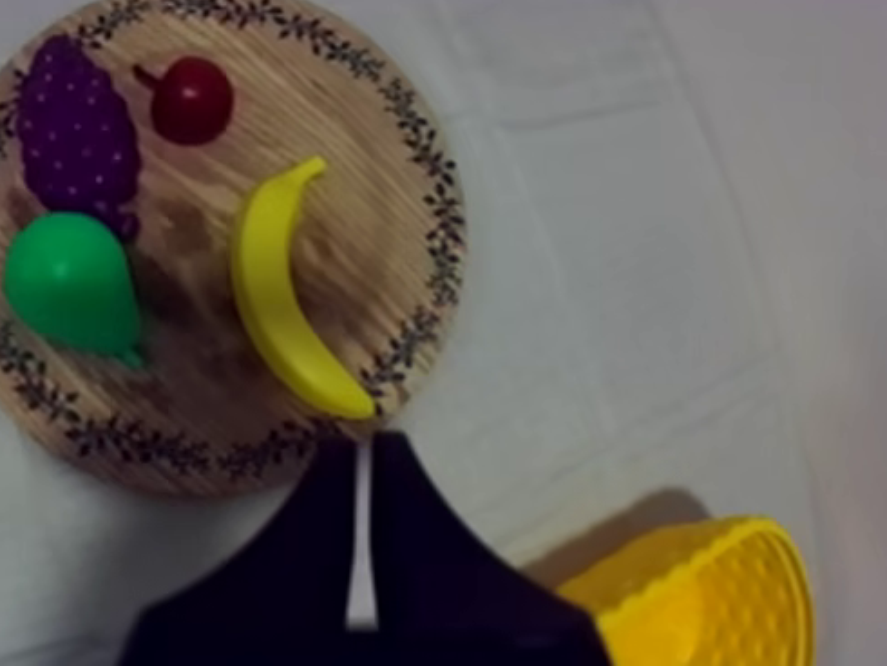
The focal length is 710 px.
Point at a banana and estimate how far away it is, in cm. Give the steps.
Position in the image: (297, 355)
Edges: (270, 177), (315, 406)
Size in pixels = √((315 − 270)² + (406 − 177)²) = 233 px
Physical size ≈ 12.4 cm
Depth = focal length × physical size ÷ size in pixels = 710 × 12.4 ÷ 233 = 37.8 cm
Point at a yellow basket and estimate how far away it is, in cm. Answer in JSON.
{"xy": [694, 598], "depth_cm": 45.1}
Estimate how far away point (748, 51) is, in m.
0.47
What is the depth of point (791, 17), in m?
0.42
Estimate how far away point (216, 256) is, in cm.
37.8
